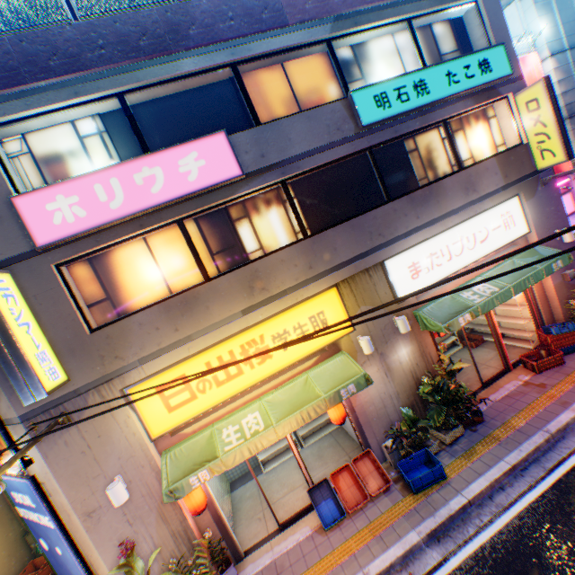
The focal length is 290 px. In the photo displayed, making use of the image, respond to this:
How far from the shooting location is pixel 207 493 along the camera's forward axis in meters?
7.08

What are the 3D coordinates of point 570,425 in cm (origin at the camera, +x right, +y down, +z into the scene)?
(710, 347, 723)

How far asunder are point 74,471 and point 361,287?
7967mm

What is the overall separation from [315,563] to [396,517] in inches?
82.6

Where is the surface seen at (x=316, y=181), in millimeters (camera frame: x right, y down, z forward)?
(831, -3029, 8180)

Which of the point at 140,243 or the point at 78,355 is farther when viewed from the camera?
the point at 140,243

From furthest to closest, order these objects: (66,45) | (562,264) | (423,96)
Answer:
(562,264)
(423,96)
(66,45)

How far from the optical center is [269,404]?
704 cm

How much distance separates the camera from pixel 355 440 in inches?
379

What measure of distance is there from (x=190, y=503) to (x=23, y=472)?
373cm

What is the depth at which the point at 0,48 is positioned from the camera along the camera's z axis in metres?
5.73

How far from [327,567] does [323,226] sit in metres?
8.12

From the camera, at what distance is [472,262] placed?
8.92 meters

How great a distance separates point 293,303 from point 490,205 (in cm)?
702

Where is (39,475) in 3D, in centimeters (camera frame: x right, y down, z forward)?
(-654, 495, 757)

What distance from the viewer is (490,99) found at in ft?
29.3

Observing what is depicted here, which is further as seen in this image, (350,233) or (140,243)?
(350,233)

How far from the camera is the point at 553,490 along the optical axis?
20.0ft

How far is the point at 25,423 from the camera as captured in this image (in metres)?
5.89

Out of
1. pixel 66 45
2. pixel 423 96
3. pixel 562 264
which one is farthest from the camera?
pixel 562 264

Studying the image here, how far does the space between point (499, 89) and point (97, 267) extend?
1274cm

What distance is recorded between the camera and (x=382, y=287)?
27.2 ft

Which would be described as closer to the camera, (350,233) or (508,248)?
(350,233)
